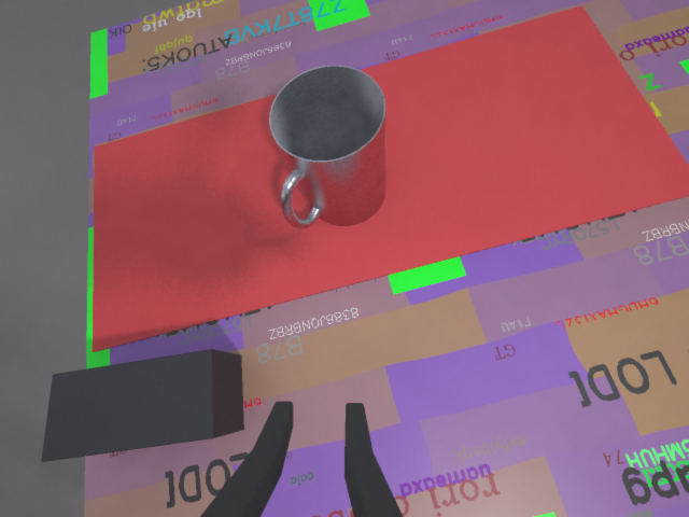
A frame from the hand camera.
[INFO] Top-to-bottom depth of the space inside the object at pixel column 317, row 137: 12.8 cm
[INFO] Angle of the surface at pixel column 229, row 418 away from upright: 0°
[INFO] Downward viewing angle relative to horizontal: 70°
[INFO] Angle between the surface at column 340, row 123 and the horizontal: 89°
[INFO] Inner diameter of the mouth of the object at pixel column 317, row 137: 9.6 cm
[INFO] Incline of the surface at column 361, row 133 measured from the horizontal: 89°
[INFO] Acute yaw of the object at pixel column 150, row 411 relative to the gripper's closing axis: 9°
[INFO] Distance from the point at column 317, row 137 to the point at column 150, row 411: 30.9 cm
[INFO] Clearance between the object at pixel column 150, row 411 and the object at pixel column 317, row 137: 13.3 cm
